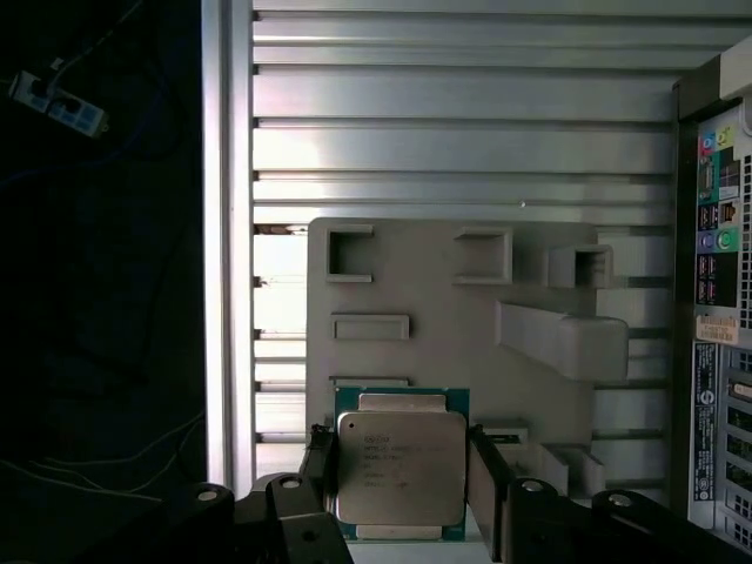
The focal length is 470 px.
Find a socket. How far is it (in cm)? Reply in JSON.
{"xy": [87, 120], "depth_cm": 114.7}
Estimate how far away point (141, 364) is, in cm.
118.2
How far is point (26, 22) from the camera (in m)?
1.151
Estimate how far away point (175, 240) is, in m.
1.172
